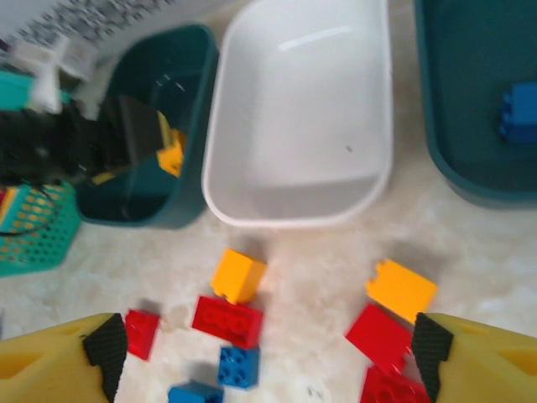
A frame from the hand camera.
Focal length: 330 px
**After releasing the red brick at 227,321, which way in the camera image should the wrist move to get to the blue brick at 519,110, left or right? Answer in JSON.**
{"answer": "right"}

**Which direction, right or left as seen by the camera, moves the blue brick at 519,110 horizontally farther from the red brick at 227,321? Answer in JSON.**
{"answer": "right"}

